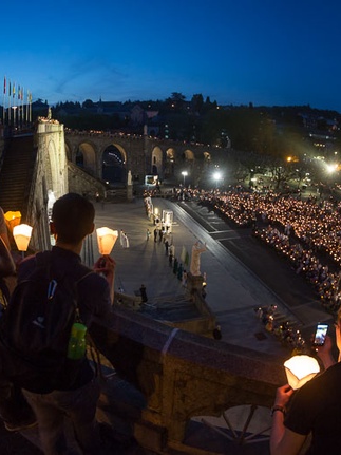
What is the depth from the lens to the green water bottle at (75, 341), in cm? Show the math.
Edge pixels: (78, 321), (76, 360)
True size parallel to the image plane ~ 19.9 cm
Size in pixels = sqrt((78 - 76)**2 + (360 - 321)**2) = 39 px
Focal length ~ 390 px
Depth = focal length * true size / size in pixels = 390 * 19.9 / 39 = 199.0 cm
